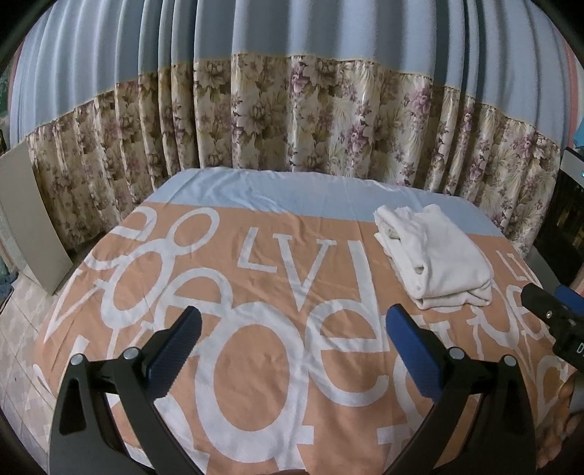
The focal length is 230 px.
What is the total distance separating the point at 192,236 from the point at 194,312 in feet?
1.040

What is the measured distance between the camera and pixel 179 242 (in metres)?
0.368

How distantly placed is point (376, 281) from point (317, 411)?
20.7 cm

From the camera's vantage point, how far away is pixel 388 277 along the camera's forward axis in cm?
32.4

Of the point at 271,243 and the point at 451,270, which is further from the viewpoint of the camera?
the point at 271,243

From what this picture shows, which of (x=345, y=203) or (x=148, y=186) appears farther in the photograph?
(x=148, y=186)

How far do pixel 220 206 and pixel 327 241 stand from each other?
0.800 feet

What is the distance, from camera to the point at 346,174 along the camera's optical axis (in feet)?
2.588

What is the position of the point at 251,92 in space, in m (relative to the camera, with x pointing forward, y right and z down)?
(0.646, -0.140, -0.505)

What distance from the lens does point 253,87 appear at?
637 millimetres

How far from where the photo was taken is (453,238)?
13.51 inches

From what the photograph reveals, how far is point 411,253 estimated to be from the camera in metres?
0.288

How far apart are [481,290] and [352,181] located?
1.510 ft

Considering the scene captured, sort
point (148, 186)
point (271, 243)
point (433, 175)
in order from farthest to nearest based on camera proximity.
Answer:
point (148, 186) → point (433, 175) → point (271, 243)

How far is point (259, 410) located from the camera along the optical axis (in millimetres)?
169

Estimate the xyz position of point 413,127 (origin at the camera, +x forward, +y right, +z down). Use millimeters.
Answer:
(634, 423, -391)

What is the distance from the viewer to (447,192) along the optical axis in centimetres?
74.4

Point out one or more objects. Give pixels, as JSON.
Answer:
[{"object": "bed", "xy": [58, 322]}, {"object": "beige board", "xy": [28, 223]}]
